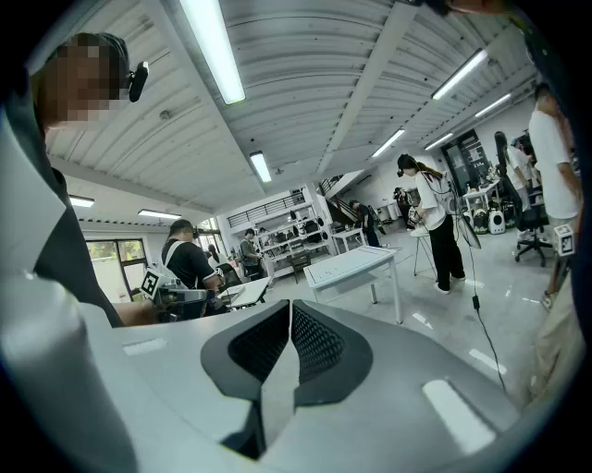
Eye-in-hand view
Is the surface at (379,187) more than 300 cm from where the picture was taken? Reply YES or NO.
YES
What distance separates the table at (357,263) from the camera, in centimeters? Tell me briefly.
The distance between the lens and the table at (357,263) is 114.5 cm.
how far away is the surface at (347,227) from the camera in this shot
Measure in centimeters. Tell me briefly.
The surface at (347,227) is at a depth of 362.8 cm.
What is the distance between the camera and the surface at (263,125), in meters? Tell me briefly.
In camera coordinates, the surface at (263,125) has a depth of 1.776 m.
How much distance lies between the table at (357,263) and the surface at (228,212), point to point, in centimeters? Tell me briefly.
The distance of the table at (357,263) from the surface at (228,212) is about 487.7 cm.
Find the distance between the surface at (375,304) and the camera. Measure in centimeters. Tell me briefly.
The distance from the camera to the surface at (375,304) is 153.3 cm.
